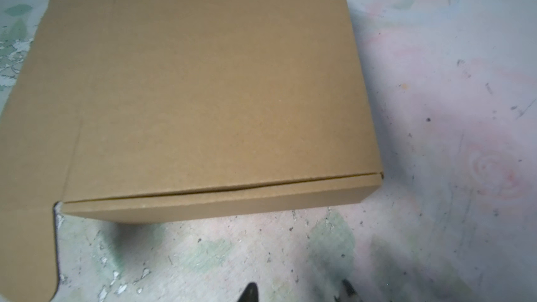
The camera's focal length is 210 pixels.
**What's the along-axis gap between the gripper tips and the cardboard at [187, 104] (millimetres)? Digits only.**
58

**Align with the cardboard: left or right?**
left

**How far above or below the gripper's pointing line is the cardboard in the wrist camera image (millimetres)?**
65 up

